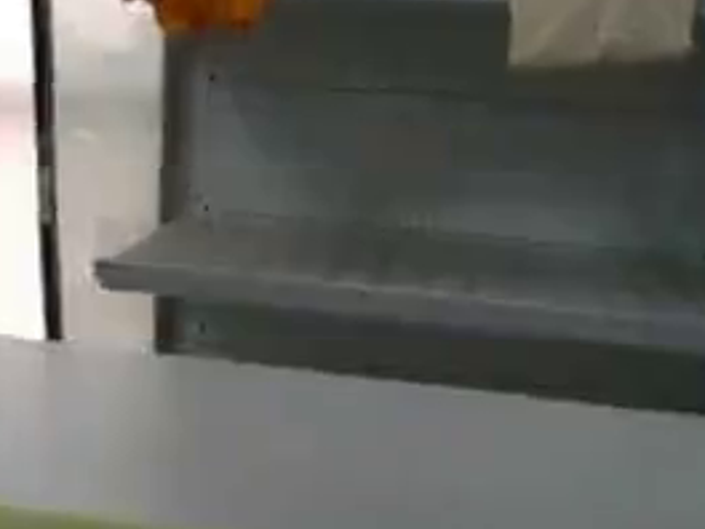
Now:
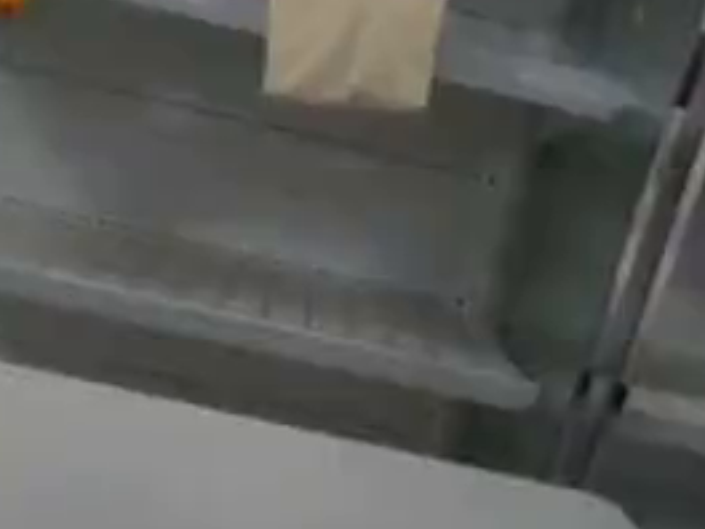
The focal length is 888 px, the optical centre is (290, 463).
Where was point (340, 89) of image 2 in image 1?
[590, 47]
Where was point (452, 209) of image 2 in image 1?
[696, 157]
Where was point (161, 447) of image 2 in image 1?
[546, 447]
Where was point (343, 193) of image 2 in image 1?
[573, 157]
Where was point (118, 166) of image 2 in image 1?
[337, 165]
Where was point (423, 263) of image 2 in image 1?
[666, 218]
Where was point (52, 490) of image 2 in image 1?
[475, 504]
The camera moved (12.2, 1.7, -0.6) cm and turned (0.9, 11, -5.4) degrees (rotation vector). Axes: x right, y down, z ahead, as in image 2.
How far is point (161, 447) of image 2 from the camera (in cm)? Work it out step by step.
Match in image 1: (546, 447)
Lens distortion: small
Corrected for the turn = (546, 447) rotated by (-0.9, -11, 5.4) degrees = (369, 477)
Disparity in x = 369 - 161 = 208 px
Pixels from centre = 369 - 290 = 79 px
Depth = (focal length * move right - pixels from centre * move ahead) / disparity = (888 * 12.2 - 79 * (-0.6)) / 208 = (10833.6 - (-47.4)) / 208 = 10881 / 208 = 52.3 cm
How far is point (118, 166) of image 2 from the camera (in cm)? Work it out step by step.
Match in image 1: (337, 165)
Lens distortion: small
Corrected for the turn = (337, 165) rotated by (-0.9, -11, 5.4) degrees = (194, 177)
Disparity in x = 194 - 118 = 76 px
Pixels from centre = 194 - 290 = -96 px
Depth = (focal length * move right - pixels from centre * move ahead) / disparity = (888 * 12.2 - (-96) * (-0.6)) / 76 = (10833.6 - 57.6) / 76 = 10776 / 76 = 141.8 cm
